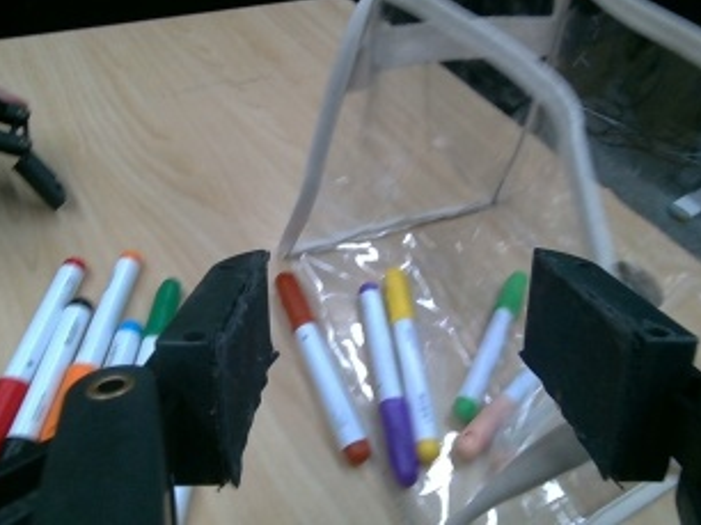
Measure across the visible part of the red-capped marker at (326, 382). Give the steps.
Physical size ≈ 13.2 cm
Edge pixels: (279, 274), (361, 461)
Size in the image = √((361 − 279)² + (461 − 274)²) = 204 px
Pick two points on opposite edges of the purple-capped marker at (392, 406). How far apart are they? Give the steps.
Physical size ≈ 13.0 cm
Edge pixels: (366, 285), (410, 484)
Size in the image = √((410 − 366)² + (484 − 285)²) = 204 px
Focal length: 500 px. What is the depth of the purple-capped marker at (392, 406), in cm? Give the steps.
Depth = focal length × physical size / size in the image = 500 × 13.0 / 204 = 31.9 cm
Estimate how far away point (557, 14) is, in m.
0.308
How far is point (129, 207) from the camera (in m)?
0.381
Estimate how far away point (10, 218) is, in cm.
35.7
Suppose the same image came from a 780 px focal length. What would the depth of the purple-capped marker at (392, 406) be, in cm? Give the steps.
Depth = focal length × physical size / size in the image = 780 × 13.0 / 204 = 49.7 cm
